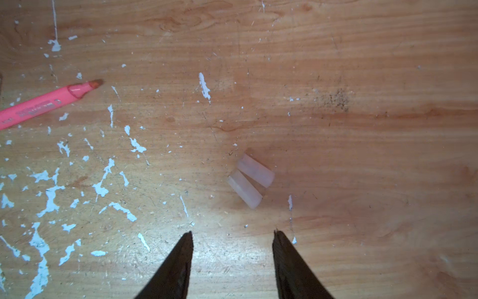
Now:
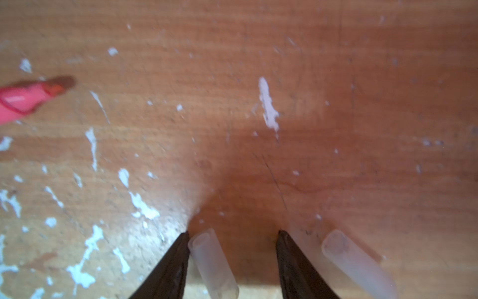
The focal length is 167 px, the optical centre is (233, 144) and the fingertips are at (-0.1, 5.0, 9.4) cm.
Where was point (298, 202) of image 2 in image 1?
[223, 137]
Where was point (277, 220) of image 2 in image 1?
[212, 148]
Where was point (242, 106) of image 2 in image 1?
[190, 88]
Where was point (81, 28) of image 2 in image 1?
[108, 55]
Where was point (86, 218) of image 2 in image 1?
[105, 154]
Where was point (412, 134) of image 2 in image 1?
[282, 95]
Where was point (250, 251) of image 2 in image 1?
[197, 167]
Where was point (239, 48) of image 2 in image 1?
[188, 59]
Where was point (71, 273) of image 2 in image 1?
[95, 188]
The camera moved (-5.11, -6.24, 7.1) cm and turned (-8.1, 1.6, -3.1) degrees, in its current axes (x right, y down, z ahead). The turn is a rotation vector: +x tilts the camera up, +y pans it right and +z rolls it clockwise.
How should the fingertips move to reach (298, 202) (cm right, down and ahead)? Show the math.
In image 1: (223, 137)
Lens distortion: small
Corrected for the turn = (223, 137) rotated by (8.1, -1.6, 3.1) degrees = (219, 112)
Disparity in y = 112 − 202 = -90 px
Pixels from centre = 112 − 144 = -32 px
Depth = (focal length × move down − pixels from centre × move ahead) ÷ disparity = (167 × (-6.24) − (-32) × 7.1) ÷ (-90) = (-1042.08 − (-227.2)) ÷ (-90) = -814.88 ÷ (-90) = 9.1 cm
Right of the camera ≈ 3.5 cm
Down from the camera ≈ 2.9 cm
From the fingertips = (right, down, depth) − fingertips = (3.5, 2.9, 9.1) − (-0.1, 5.0, 9.4) = (3.6, -2.1, -0.3) cm
Between the fingers? no
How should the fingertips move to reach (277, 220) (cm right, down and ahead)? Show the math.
In image 1: (212, 148)
Lens distortion: small
Corrected for the turn = (212, 148) rotated by (8.1, -1.6, 3.1) degrees = (208, 123)
Disparity in y = 123 − 220 = -97 px
Pixels from centre = 123 − 144 = -21 px
Depth = (focal length × move down − pixels from centre × move ahead) ÷ disparity = (167 × (-6.24) − (-21) × 7.1) ÷ (-97) = (-1042.08 − (-149.1)) ÷ (-97) = -892.98 ÷ (-97) = 9.2 cm
Right of the camera ≈ 2.5 cm
Down from the camera ≈ 3.9 cm
From the fingertips = (right, down, depth) − fingertips = (2.5, 3.9, 9.2) − (-0.1, 5.0, 9.4) = (2.6, -1.1, -0.2) cm
Between the fingers? maybe
